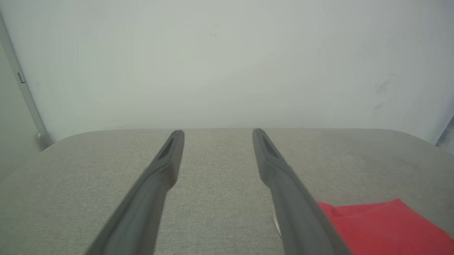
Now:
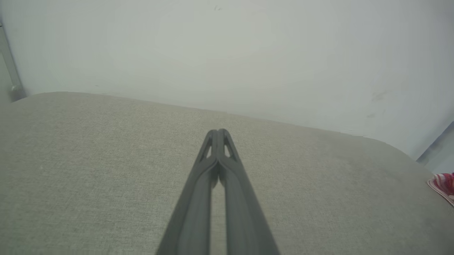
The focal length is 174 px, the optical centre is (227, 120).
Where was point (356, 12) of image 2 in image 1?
[342, 13]
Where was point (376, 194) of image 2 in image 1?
[393, 184]
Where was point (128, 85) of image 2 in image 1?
[141, 116]
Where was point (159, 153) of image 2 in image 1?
[183, 177]
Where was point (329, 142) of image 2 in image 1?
[340, 141]
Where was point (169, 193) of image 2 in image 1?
[198, 212]
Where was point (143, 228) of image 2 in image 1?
[182, 246]
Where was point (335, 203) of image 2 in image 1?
[353, 199]
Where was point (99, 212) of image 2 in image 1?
hidden
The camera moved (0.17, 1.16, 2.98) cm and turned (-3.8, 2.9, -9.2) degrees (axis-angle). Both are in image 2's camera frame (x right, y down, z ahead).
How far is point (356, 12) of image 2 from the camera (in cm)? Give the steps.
In image 1: (342, 13)
Lens distortion: too large to triangulate
Depth: about 55.1 cm
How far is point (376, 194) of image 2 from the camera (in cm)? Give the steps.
In image 1: (393, 184)
Lens distortion: too large to triangulate
Depth: about 30.7 cm
